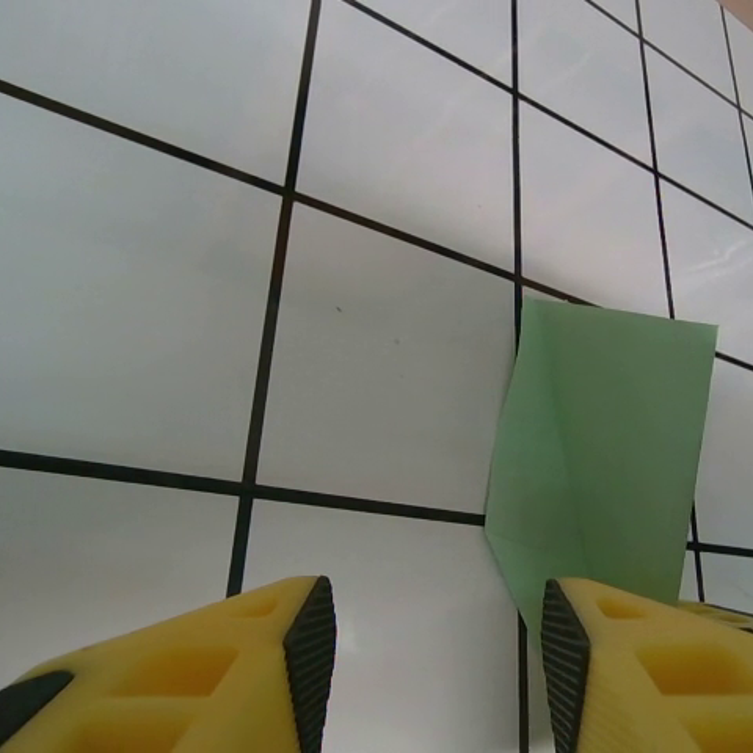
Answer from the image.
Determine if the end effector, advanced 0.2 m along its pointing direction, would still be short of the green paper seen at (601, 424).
No.

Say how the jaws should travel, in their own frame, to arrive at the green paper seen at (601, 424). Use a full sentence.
The fingertips will meet the green paper seen at (601, 424) after a gripper-frame move of 0.063 m right, 0.048 m down and 0.135 m forward.

